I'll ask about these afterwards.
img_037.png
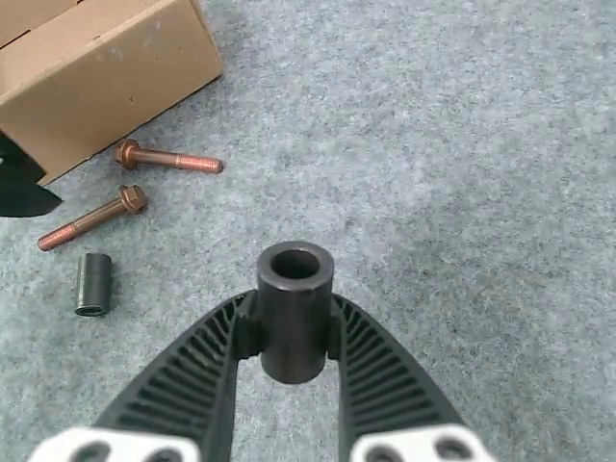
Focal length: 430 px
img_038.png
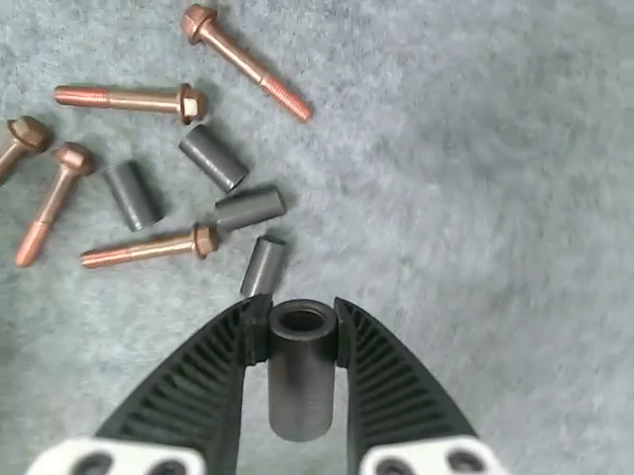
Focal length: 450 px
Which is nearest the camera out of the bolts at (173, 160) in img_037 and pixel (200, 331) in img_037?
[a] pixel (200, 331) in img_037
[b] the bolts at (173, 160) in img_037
a
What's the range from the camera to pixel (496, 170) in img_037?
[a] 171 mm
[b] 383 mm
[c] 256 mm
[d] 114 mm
c
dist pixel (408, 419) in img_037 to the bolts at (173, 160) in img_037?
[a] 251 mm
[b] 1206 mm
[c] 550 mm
a
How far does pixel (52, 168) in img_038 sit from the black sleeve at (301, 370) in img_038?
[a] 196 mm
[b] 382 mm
a
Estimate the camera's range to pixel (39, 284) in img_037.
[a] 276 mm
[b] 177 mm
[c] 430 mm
a
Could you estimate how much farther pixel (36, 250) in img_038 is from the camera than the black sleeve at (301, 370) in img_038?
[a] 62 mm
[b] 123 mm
b
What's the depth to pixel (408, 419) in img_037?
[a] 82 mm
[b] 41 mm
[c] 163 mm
a
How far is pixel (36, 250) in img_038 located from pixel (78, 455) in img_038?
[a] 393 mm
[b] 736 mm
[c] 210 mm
c
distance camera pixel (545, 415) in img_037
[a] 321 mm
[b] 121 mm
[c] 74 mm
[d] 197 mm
d
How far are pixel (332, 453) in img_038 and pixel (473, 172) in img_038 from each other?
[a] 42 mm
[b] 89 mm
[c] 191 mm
c
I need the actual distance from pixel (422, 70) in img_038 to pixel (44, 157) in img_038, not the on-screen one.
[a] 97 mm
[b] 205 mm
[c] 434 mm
b
